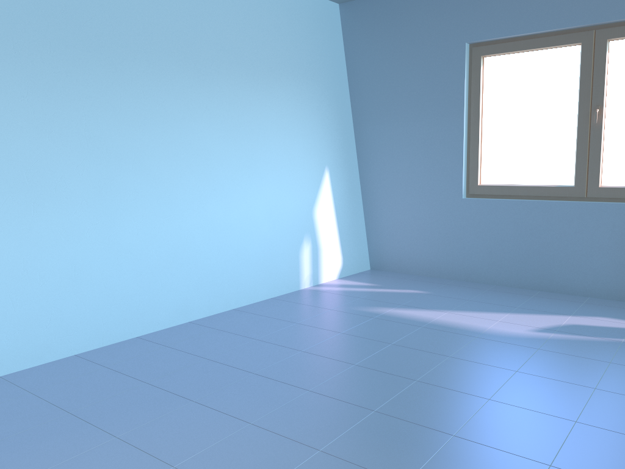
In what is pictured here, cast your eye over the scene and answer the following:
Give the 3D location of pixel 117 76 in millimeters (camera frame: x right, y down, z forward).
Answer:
(-1149, -929, 3188)

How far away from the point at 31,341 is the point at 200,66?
6.69 feet

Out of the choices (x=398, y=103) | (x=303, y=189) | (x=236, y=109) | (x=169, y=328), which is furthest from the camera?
(x=398, y=103)

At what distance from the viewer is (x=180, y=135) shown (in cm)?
353

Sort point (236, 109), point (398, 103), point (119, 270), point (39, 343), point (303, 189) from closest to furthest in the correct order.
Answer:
point (39, 343) < point (119, 270) < point (236, 109) < point (303, 189) < point (398, 103)

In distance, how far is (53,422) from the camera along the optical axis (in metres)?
2.25

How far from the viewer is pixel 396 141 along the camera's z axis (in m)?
4.89

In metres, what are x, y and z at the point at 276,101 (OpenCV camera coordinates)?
(-0.29, -1.05, 4.29)

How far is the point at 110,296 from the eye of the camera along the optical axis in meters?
3.18

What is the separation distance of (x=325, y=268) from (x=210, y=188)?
55.6 inches

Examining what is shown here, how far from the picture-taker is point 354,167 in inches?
201

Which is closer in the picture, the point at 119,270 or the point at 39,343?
the point at 39,343

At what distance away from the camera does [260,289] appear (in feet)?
13.5

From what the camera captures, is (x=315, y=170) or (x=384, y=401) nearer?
(x=384, y=401)

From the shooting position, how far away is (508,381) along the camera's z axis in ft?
8.44

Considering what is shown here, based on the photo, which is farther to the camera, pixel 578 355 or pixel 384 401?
pixel 578 355

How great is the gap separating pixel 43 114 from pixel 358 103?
9.74 ft

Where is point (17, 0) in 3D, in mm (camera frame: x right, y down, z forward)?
(-1505, -1191, 2761)

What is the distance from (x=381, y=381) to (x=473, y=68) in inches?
116

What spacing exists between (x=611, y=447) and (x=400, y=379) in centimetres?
93

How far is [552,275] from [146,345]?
9.96ft

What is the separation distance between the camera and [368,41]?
4.93 meters

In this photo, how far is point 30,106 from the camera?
278cm
